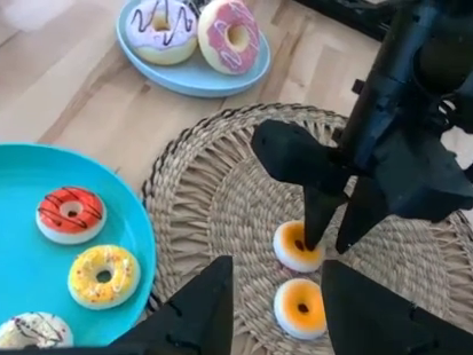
- Which direction, left or right from the camera's perspective, does the white-iced donut at (162, 23) travel if someone pushes it directly toward the white sprinkled donut at (30, 333)?
= left
- If the yellow donut at (103, 275) and the pink-frosted donut at (228, 32) were packed into a tray keeping their left-to-right order from the photo, which end would the pink-frosted donut at (228, 32) go in, right or left?
= right
- If this photo were rotated 180 degrees, which would then sit nearer the bottom edge, the pink-frosted donut at (228, 32) or the white sprinkled donut at (30, 333)?
= the pink-frosted donut
- If the arm must grab whichever item is horizontally nearer the left edge of the image, which does it take, the white sprinkled donut at (30, 333) or the white-iced donut at (162, 23)?
= the white sprinkled donut
- To centre the red donut at (70, 214) in a zoomed-in view, which direction should the view window pan, right or left?
= left
- Using a heat-style depth colormap where near is light and far is dark, would the pink-frosted donut at (228, 32) or the white sprinkled donut at (30, 333) be the lighter patch? Answer the white sprinkled donut at (30, 333) or the pink-frosted donut at (228, 32).
= the white sprinkled donut
